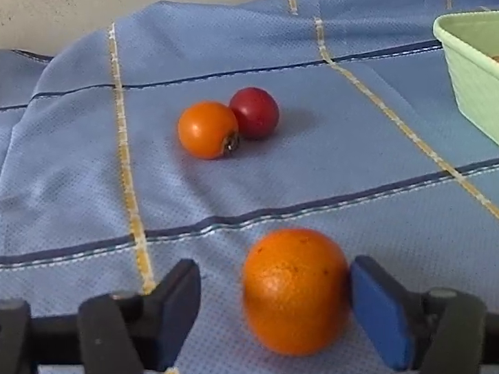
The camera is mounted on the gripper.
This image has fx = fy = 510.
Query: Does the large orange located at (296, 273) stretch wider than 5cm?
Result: No
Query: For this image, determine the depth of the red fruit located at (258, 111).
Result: I'd say 26.4cm.
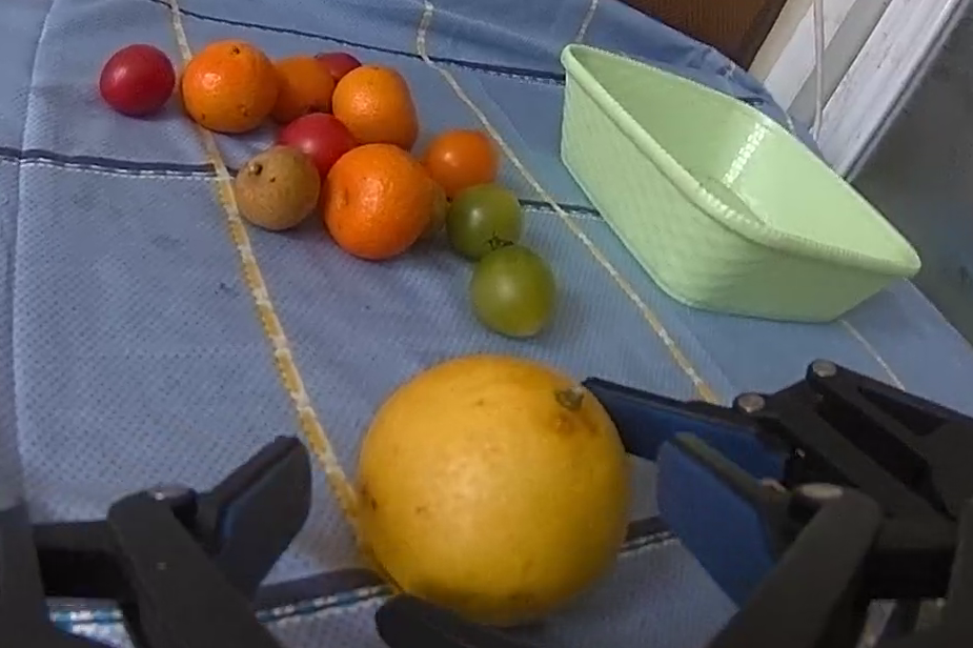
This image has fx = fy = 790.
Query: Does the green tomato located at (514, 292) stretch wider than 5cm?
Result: No
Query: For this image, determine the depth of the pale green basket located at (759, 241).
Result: I'd say 28.7cm.
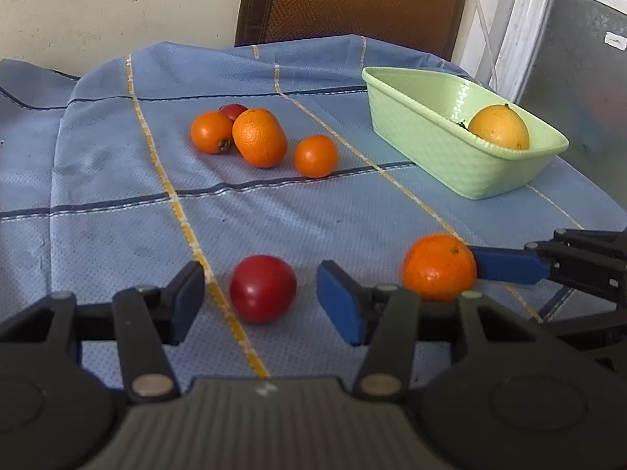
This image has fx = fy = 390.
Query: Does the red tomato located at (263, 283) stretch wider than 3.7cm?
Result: No
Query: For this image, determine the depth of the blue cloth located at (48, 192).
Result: I'd say 20.1cm.
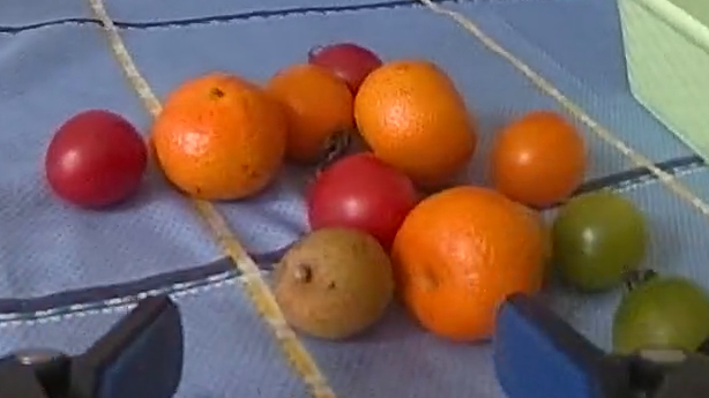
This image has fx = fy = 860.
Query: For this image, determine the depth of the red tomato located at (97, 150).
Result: I'd say 22.8cm.
